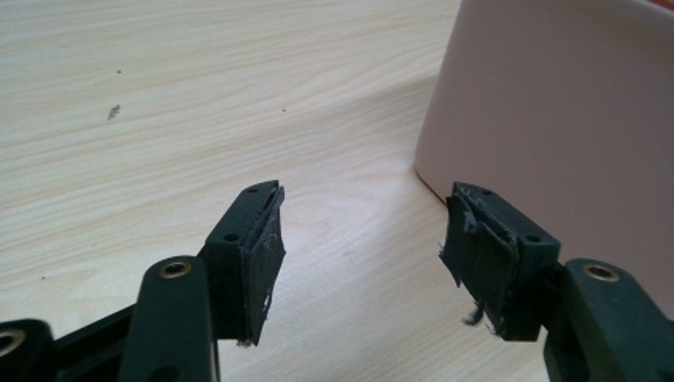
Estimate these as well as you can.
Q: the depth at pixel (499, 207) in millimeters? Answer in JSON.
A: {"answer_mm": 87}
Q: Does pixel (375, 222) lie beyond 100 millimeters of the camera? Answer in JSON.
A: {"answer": true}
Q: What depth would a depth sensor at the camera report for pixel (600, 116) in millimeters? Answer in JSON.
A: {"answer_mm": 130}
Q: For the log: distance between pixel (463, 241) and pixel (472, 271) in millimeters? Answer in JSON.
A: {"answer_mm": 9}
